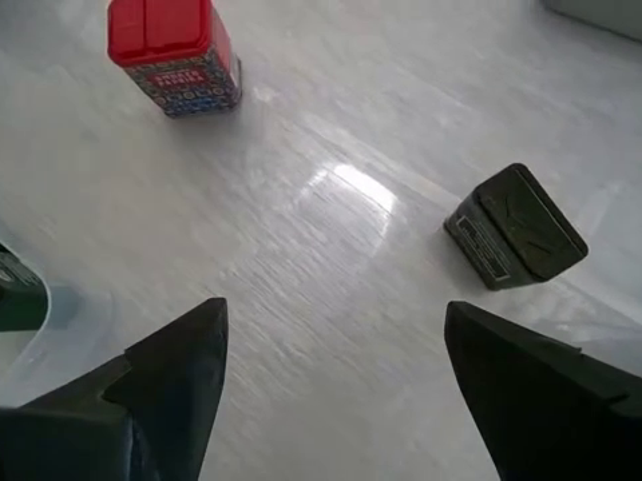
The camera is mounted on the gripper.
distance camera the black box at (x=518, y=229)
0.219 meters
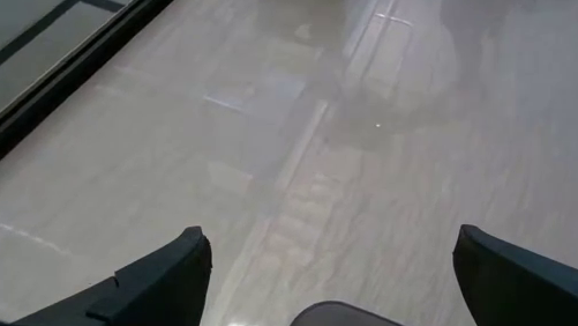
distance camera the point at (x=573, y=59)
0.419 meters
